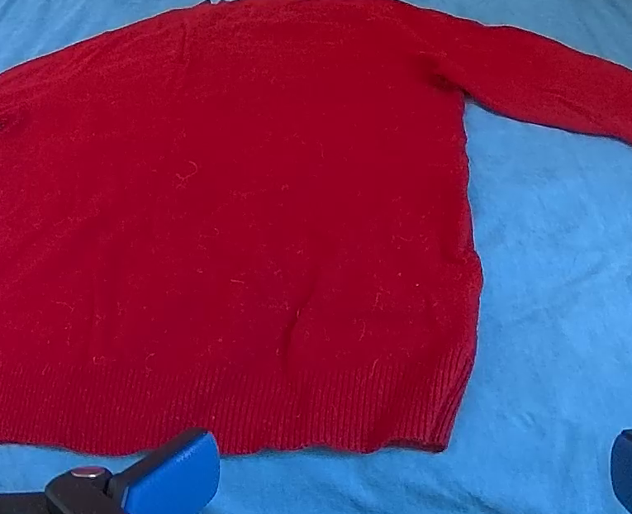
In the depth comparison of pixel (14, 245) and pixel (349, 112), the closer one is pixel (14, 245).
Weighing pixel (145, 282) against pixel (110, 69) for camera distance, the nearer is pixel (145, 282).
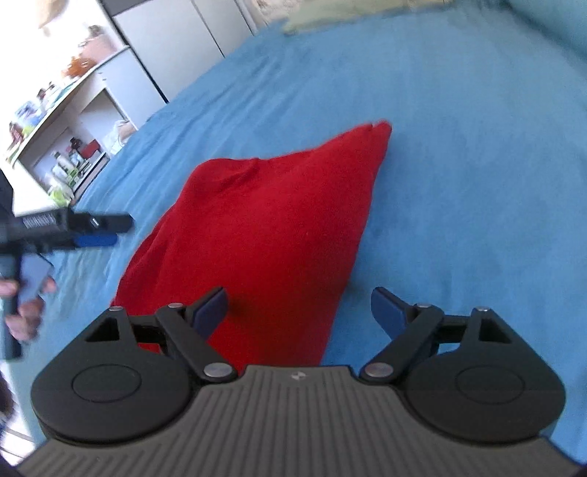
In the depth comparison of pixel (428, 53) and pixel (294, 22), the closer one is pixel (428, 53).
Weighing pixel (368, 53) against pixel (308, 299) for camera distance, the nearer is pixel (308, 299).
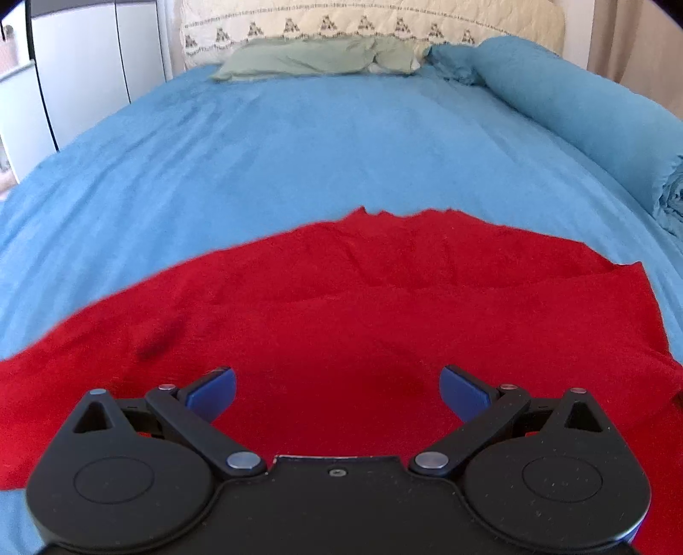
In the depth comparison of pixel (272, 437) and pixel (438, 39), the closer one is pixel (272, 437).
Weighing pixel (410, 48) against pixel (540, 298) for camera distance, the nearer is pixel (540, 298).
